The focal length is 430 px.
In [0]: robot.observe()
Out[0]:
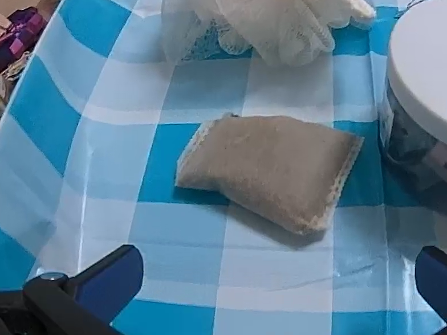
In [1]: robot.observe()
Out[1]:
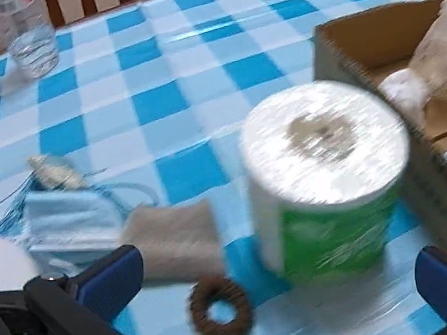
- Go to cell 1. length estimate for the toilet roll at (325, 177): 5.1 inches.
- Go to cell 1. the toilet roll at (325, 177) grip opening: 3.6 inches.
